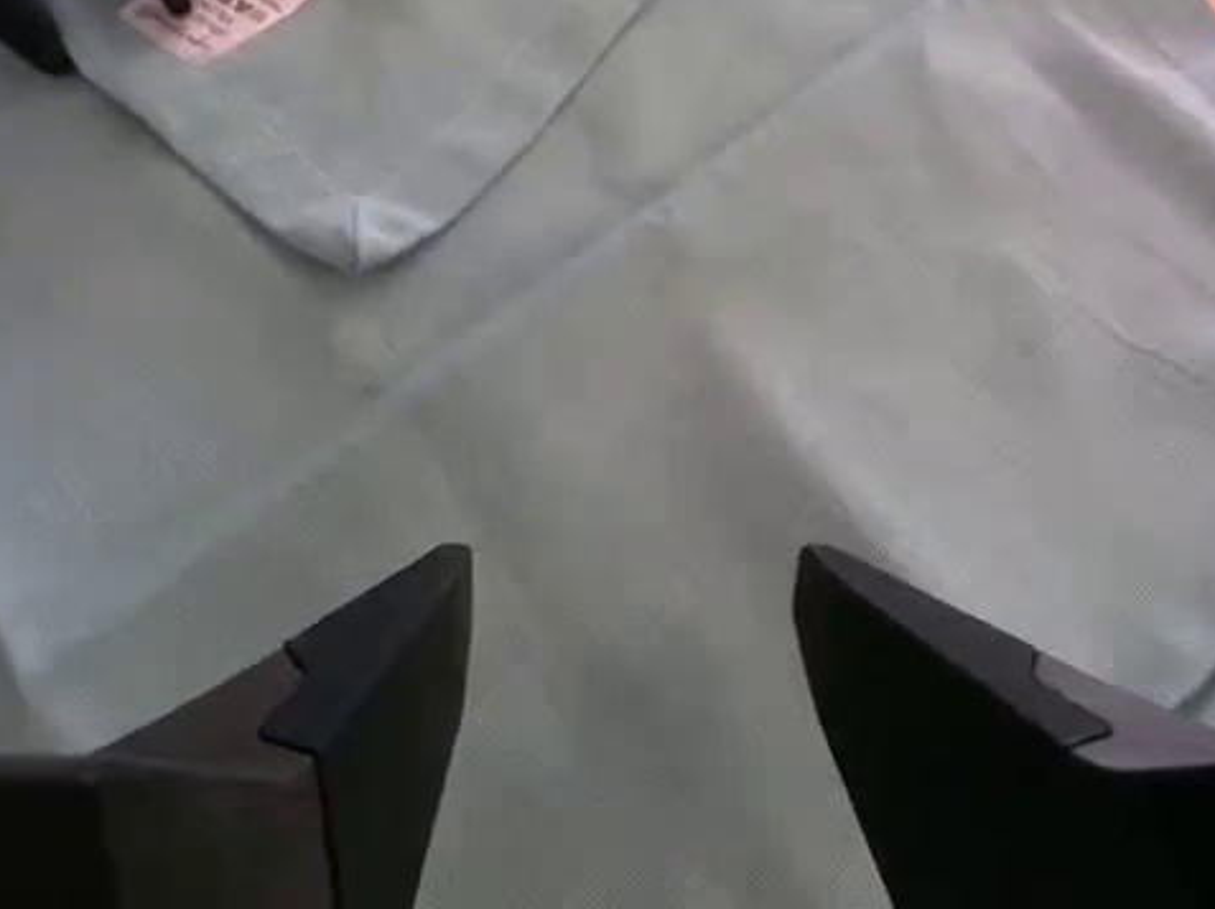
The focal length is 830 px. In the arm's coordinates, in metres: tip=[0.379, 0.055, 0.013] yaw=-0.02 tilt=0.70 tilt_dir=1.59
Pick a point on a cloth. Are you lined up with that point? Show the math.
Cloth: pixel (355, 123)
Where the gripper would land if lowered vertically: (657, 614)
Error right in the picture ≈ -0.055 m
Error up in the picture ≈ 0.090 m
Picture right, in the arm's axes = (cos(yaw), sin(yaw)) = (cos(-0.02), sin(-0.02)) = (1.000, -0.020)
Picture up, in the arm's axes = (-sin(yaw), cos(yaw)) = (0.020, 1.000)
Move = error right * picture right + error up * picture up = -0.055 * (1.000, -0.020) + 0.090 * (0.020, 1.000) = (-0.053, 0.091) m
New position = tip + move = (0.379, 0.055) + (-0.053, 0.091) = (0.326, 0.146) m
Distance to move = sqrt((-0.053)^2 + 0.091^2) = 0.105 m
Lined up (within 0.02 m)? 0.105 >= 0.02, so no
